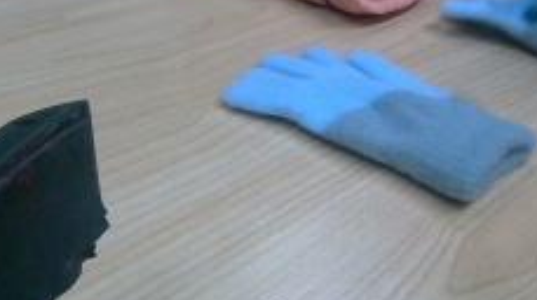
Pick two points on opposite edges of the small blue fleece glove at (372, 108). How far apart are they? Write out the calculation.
Actual span ≈ 13.0 cm
Opposite edges: (262, 62), (515, 168)
Span in pixels = √((515 − 262)² + (168 − 62)²) = 274 px
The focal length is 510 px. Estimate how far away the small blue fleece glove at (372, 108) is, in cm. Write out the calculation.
Depth = focal length × actual span / span in pixels = 510 × 13.0 / 274 = 24.2 cm
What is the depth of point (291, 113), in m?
0.224
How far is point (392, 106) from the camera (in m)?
0.217
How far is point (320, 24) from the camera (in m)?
0.327
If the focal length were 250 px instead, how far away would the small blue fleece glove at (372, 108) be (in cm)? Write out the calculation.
Depth = focal length × actual span / span in pixels = 250 × 13.0 / 274 = 11.9 cm
